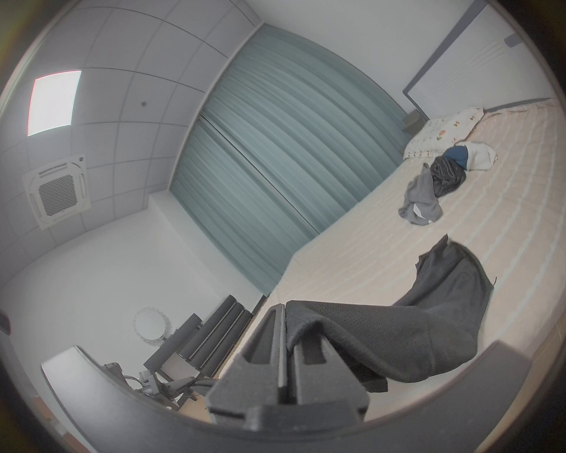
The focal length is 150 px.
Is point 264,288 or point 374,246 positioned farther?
point 264,288

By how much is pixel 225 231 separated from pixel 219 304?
1240 millimetres

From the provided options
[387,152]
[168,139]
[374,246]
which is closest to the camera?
[374,246]

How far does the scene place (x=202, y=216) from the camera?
100.29 inches

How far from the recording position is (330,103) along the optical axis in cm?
132.4

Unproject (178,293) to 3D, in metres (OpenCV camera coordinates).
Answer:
(-1.689, 1.084, 2.053)

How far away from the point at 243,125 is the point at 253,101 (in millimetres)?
335

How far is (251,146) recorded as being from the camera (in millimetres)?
1793

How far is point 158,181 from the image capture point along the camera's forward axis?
227.1cm

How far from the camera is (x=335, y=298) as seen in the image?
55.4 centimetres

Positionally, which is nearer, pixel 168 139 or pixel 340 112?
pixel 340 112

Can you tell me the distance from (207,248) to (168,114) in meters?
2.221

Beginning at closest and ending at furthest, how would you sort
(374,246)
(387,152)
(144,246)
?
(374,246) < (387,152) < (144,246)

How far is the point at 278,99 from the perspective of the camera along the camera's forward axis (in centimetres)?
147.2

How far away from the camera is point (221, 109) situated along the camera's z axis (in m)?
1.733

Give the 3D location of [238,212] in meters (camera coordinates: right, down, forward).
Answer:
(-0.648, -0.204, 2.219)

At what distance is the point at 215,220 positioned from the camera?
246.0 cm

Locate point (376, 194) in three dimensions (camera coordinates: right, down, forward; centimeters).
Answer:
(75.9, -25.9, 109.5)

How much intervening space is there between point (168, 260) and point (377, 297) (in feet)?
9.782

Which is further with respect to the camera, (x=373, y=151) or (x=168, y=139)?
(x=168, y=139)

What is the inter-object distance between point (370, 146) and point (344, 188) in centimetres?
52.9

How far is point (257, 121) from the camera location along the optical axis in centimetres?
165.2

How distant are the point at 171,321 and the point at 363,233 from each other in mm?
2682
